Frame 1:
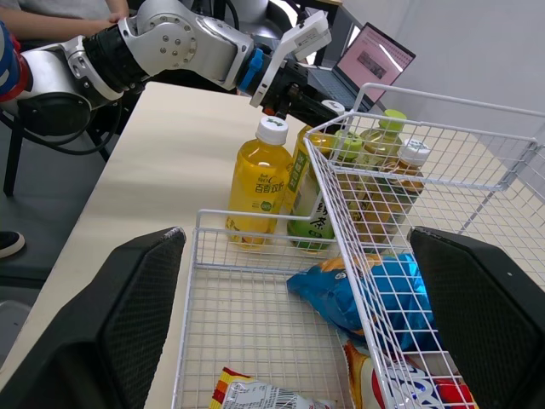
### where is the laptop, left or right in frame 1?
right

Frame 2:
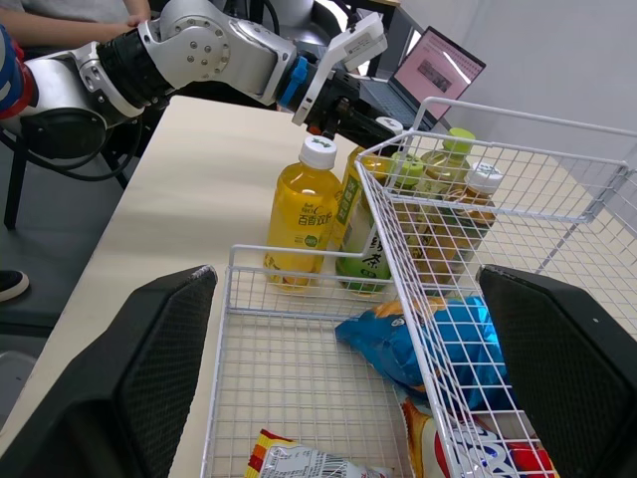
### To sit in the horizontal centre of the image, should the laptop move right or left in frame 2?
left

